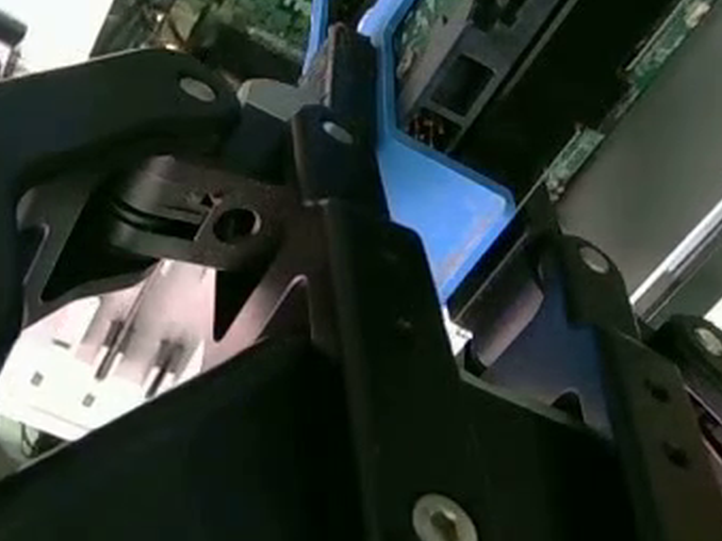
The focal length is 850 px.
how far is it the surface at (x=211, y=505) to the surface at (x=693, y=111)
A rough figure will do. Best guess: 37 cm.
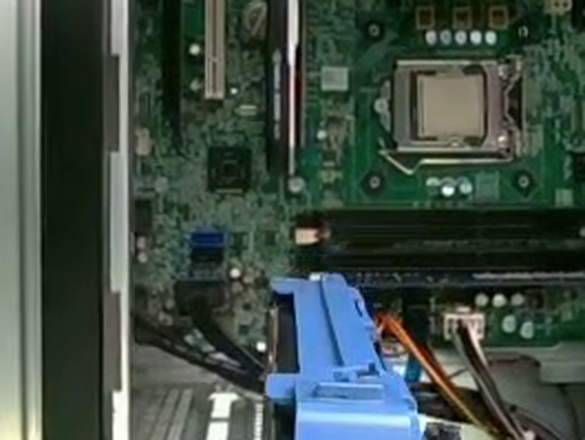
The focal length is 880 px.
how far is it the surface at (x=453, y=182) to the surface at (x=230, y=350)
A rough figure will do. Best guess: 14 cm.
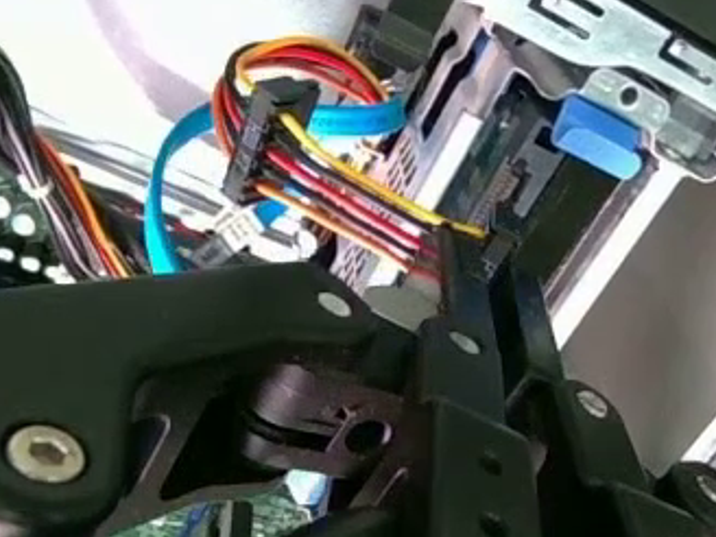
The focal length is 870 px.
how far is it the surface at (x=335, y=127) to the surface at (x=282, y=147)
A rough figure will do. Best guess: 5 cm.
